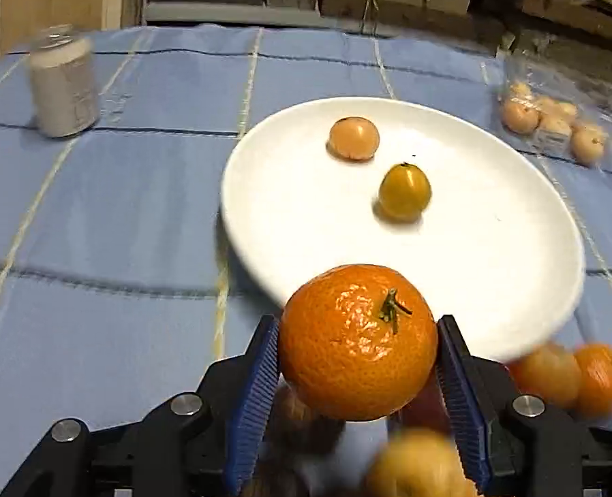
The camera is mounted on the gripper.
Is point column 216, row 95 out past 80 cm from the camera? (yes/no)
No.
